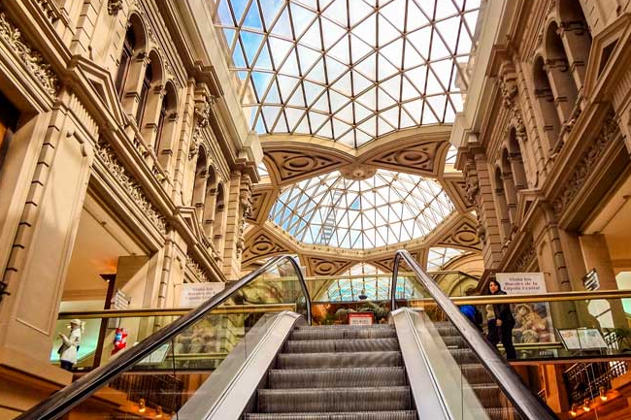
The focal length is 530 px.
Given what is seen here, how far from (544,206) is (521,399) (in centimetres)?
1360

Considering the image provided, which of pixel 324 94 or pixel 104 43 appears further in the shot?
pixel 324 94

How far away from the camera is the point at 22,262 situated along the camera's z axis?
8.58 metres

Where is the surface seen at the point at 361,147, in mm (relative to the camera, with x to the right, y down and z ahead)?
(2943, -3961, 33895)

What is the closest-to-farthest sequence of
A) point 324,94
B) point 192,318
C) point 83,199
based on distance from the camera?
point 192,318 < point 83,199 < point 324,94

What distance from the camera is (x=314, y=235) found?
153ft

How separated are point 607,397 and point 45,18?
1232cm

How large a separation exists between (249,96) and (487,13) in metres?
13.2

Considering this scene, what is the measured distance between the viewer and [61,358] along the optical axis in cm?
951

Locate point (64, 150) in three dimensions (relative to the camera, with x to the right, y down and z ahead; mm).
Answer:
(-4605, -1089, 9897)

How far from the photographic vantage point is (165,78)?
16.5 metres

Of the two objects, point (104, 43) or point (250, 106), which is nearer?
point (104, 43)

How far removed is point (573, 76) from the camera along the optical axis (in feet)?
45.5

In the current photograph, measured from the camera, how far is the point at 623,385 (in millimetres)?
9596

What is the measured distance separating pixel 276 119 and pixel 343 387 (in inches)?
1039

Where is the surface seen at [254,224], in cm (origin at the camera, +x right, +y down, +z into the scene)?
(-450, 108, 3976)

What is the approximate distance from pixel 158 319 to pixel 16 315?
2783 mm

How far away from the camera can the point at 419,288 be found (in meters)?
10.5

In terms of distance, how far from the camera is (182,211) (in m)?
16.4

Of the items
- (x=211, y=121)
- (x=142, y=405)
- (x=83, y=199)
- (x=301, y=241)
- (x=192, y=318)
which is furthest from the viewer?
(x=301, y=241)

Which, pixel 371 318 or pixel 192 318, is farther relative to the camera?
pixel 371 318

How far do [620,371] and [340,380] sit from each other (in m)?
6.80

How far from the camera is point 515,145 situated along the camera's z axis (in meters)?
19.5
